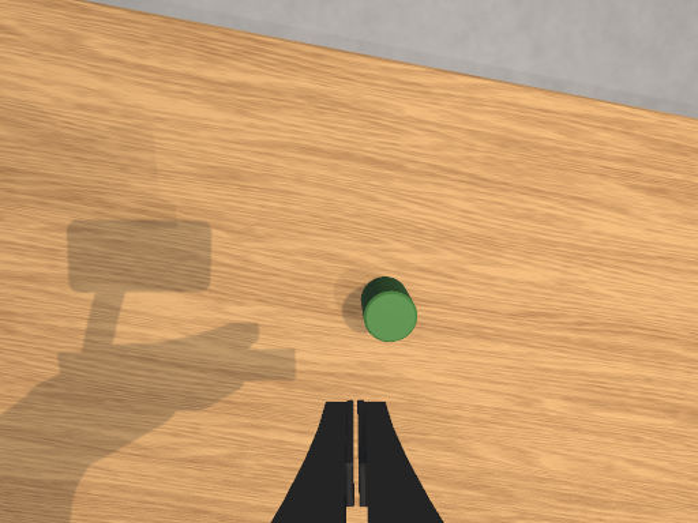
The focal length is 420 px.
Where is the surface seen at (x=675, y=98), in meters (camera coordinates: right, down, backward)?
(0.692, -0.345, -0.883)

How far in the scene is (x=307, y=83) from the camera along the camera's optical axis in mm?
263

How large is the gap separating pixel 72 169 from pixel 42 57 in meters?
0.068

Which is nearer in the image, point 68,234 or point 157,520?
point 68,234

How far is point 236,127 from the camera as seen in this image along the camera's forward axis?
0.877ft

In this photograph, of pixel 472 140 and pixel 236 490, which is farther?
pixel 236 490

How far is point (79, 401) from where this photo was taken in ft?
1.001

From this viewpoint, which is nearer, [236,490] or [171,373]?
[171,373]

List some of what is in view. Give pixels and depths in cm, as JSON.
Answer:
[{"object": "cylinder", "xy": [387, 309], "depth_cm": 25.5}]

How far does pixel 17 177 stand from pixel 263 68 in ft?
0.577

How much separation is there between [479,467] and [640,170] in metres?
0.244

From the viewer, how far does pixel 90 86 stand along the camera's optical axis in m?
0.260

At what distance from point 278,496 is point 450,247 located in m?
0.234

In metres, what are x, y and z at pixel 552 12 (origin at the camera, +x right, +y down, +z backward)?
(0.412, -0.503, -0.843)

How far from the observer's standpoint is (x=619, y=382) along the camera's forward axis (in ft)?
1.021

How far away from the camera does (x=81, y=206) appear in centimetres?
27.6

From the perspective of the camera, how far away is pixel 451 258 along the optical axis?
0.946 ft

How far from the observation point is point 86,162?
0.885 feet
